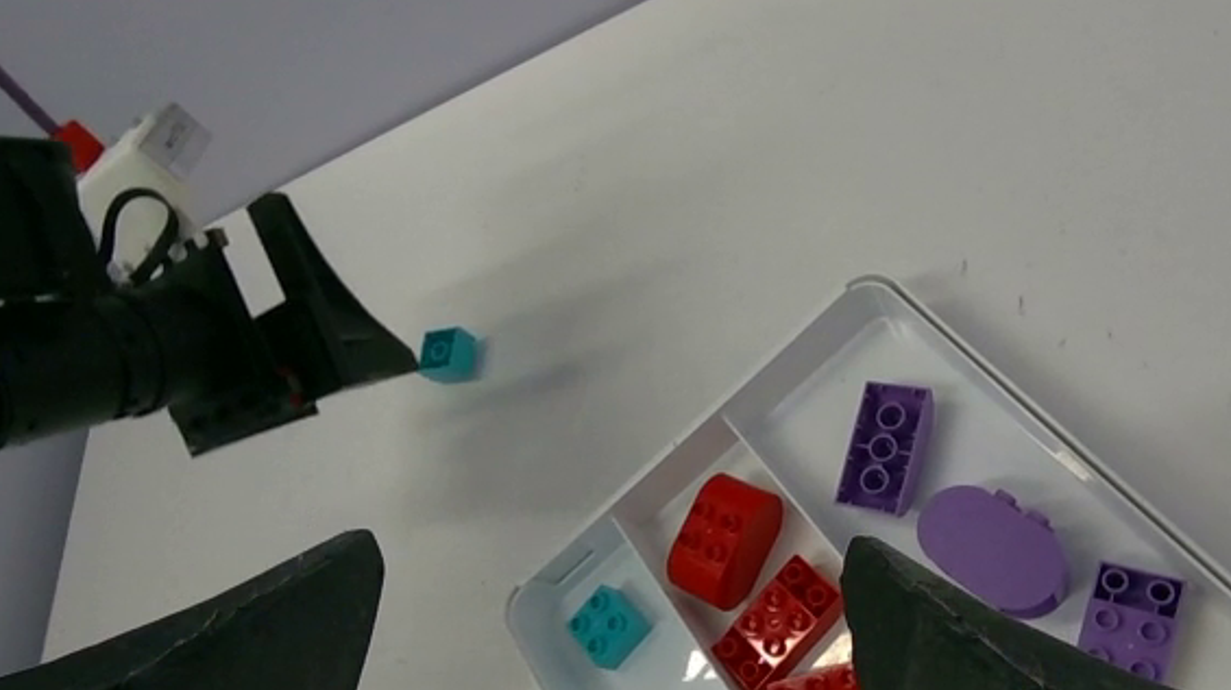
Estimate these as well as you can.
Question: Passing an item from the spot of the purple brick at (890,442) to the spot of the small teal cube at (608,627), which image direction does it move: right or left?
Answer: Left.

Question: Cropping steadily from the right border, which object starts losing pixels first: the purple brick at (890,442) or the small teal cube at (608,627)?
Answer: The purple brick.

